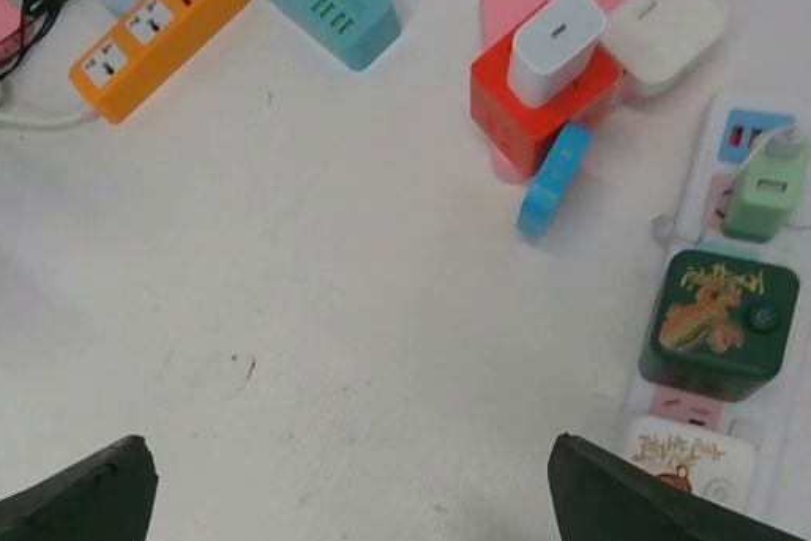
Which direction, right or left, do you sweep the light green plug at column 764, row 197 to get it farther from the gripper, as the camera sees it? right
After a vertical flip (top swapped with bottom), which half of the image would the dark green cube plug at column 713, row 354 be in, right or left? right
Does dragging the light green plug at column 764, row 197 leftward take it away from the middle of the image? no
